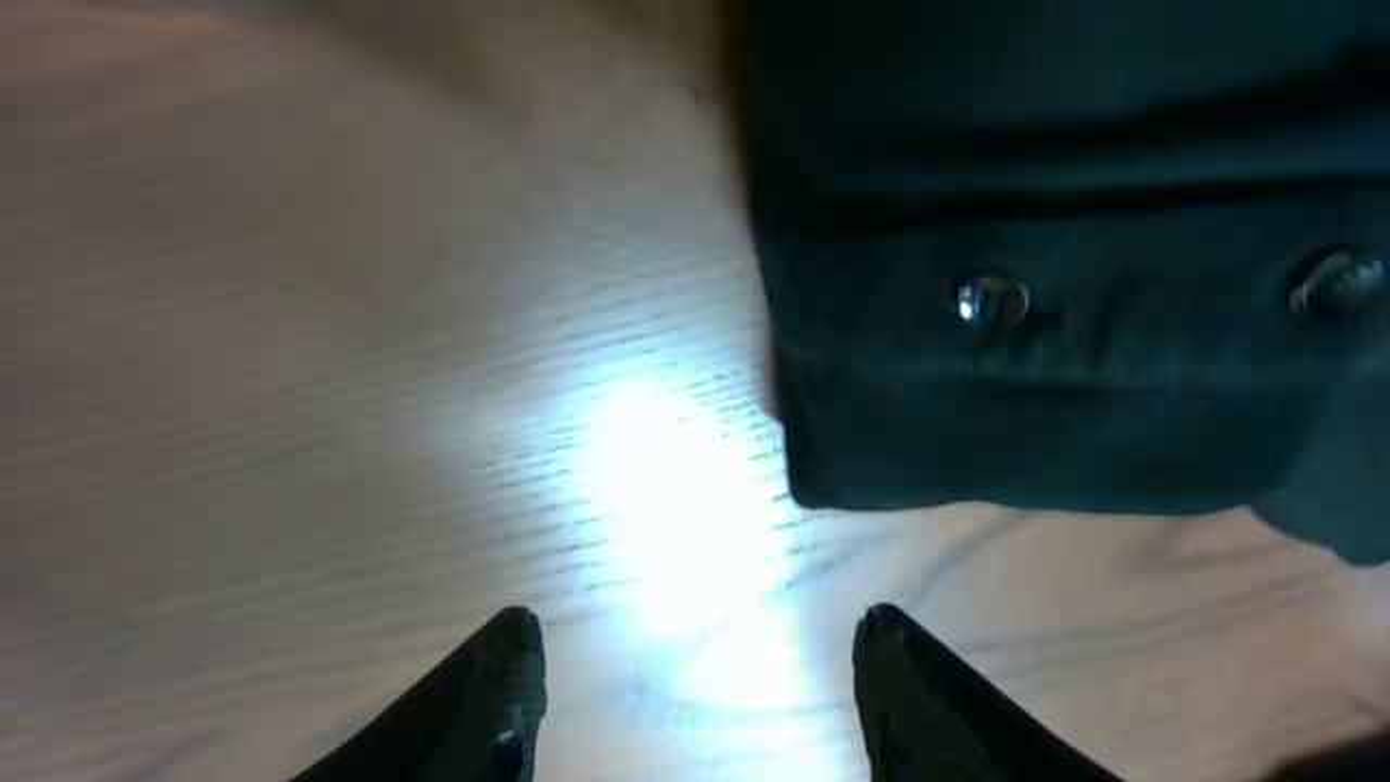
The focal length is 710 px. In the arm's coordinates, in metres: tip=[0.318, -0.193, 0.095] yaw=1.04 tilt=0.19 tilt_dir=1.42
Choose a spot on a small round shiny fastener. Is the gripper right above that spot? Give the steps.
Small round shiny fastener: pixel (991, 296)
Where the gripper would land: (629, 373)
Offset right in the picture ~ 0.083 m
Offset up in the picture ~ 0.026 m
Picture right, in the arm's axes = (cos(yaw), sin(yaw)) = (cos(1.04), sin(1.04)) = (0.506, 0.862)
Picture up, in the arm's axes = (-sin(yaw), cos(yaw)) = (-0.862, 0.506)
Move = offset right * picture right + offset up * picture up = 0.083 * (0.506, 0.862) + 0.026 * (-0.862, 0.506) = (0.020, 0.085) m
Target = tip + move = (0.318, -0.193) + (0.020, 0.085) = (0.338, -0.108) m
Distance to move = sqrt(0.020**2 + 0.085**2) = 0.087 m
Lined up (within 0.02 m)? 0.087 >= 0.02, so no
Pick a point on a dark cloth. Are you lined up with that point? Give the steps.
Dark cloth: pixel (1121, 153)
Where the gripper would land: (629, 373)
Offset right in the picture ~ 0.113 m
Offset up in the picture ~ 0.058 m
Picture right, in the arm's axes = (cos(yaw), sin(yaw)) = (cos(1.04), sin(1.04)) = (0.506, 0.862)
Picture up, in the arm's axes = (-sin(yaw), cos(yaw)) = (-0.862, 0.506)
Move = offset right * picture right + offset up * picture up = 0.113 * (0.506, 0.862) + 0.058 * (-0.862, 0.506) = (0.007, 0.127) m
Target = tip + move = (0.318, -0.193) + (0.007, 0.127) = (0.325, -0.066) m
Distance to move = sqrt(0.007**2 + 0.127**2) = 0.127 m
Lined up (within 0.02 m)? 0.127 >= 0.02, so no
